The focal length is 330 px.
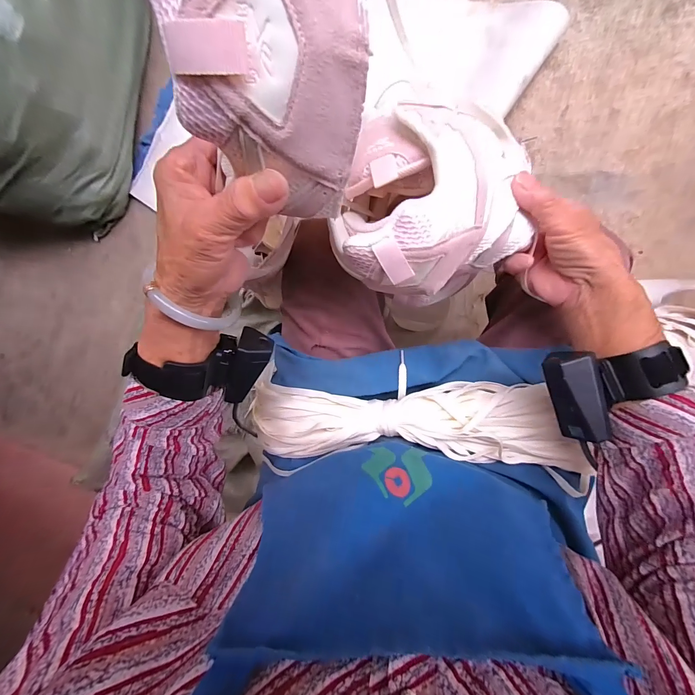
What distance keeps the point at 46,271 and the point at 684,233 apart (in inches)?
66.04

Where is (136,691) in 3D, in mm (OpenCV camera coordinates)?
(-104, 170, 165)

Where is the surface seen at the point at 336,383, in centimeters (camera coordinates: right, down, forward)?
(-1.3, 4.0, 36.8)

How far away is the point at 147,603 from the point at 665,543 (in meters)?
0.34

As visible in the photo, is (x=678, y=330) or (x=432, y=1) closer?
(x=678, y=330)

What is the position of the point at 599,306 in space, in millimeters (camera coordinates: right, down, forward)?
(196, -32, 259)

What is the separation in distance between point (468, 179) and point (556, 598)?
10.45 inches

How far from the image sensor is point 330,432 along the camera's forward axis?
0.36m

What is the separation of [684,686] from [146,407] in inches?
13.63

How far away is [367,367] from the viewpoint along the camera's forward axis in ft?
1.22

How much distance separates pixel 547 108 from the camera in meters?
0.72

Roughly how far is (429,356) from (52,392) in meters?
1.24

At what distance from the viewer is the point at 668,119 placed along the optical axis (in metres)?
0.69

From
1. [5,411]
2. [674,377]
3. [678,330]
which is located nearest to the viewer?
[674,377]

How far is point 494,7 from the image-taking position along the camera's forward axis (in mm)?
741

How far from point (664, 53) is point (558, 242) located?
83.8 cm

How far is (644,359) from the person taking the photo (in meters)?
0.24

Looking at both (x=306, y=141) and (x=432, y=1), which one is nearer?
(x=306, y=141)

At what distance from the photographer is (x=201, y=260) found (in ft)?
0.63

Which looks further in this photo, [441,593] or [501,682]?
[441,593]

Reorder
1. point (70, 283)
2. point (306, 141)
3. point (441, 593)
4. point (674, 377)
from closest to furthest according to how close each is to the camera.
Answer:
point (306, 141) < point (441, 593) < point (674, 377) < point (70, 283)

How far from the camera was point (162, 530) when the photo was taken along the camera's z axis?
0.25 meters

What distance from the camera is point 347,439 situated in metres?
0.35
